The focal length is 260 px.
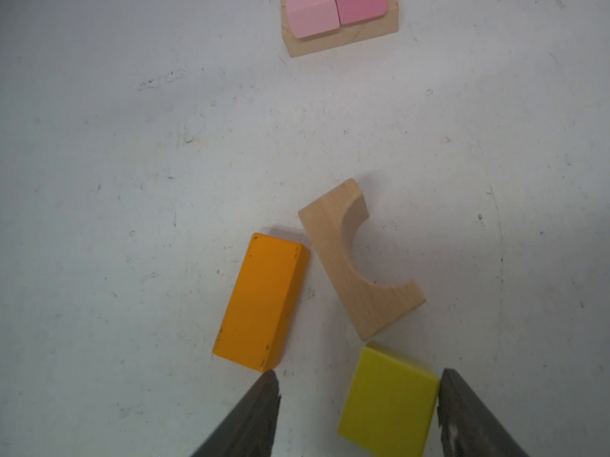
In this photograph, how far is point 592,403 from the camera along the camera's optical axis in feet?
0.251

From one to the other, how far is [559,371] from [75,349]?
9.84 inches

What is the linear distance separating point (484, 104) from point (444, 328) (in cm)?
11.6

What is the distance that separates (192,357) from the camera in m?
0.145

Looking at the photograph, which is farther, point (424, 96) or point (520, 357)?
point (424, 96)

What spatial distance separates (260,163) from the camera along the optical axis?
0.552 feet

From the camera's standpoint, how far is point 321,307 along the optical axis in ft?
0.418

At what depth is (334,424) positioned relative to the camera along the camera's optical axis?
0.109 metres

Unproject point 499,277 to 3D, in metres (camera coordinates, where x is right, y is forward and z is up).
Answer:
(0.089, 0.102, -0.021)

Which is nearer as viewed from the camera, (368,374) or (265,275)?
(368,374)

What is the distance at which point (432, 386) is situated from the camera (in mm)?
76

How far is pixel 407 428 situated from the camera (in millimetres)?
77

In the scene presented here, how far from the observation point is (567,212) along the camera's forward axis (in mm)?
99

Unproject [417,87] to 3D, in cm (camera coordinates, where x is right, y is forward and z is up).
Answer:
(6.8, 14.6, 7.9)

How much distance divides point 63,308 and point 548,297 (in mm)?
268

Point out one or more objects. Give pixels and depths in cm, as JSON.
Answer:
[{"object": "yellow block", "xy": [389, 404], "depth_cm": 8.1}, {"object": "tower", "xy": [337, 24], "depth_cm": 15.4}]

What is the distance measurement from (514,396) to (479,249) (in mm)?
60
